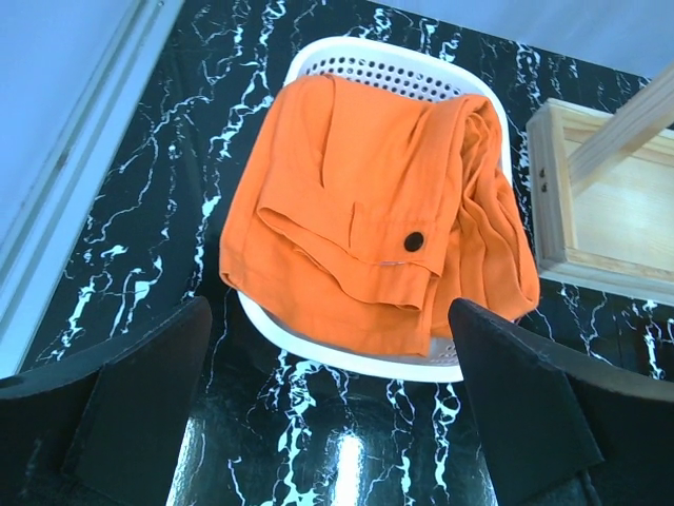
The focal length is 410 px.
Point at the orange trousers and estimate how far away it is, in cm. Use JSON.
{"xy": [373, 213], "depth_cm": 41.6}
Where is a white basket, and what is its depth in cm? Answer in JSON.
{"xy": [413, 74], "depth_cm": 47.8}
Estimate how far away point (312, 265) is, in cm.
36.8
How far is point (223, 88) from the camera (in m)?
0.503
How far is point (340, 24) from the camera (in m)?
0.589
